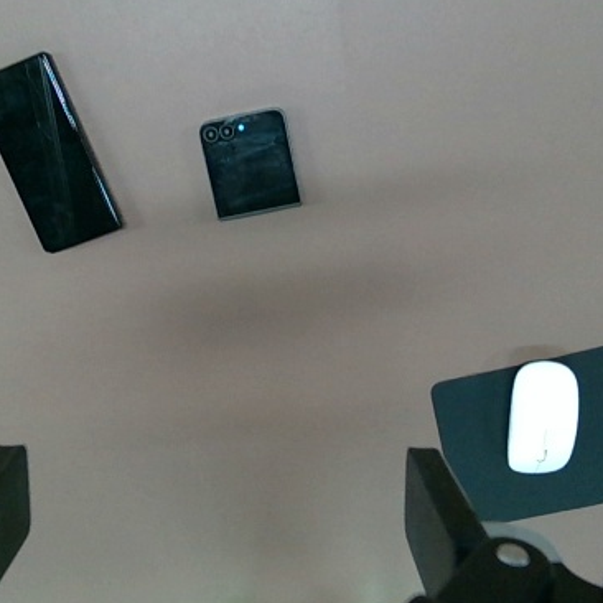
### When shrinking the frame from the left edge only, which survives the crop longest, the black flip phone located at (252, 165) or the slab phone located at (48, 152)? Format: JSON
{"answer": "the black flip phone"}

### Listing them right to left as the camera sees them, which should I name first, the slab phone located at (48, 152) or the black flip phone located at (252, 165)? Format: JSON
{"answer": "the black flip phone"}

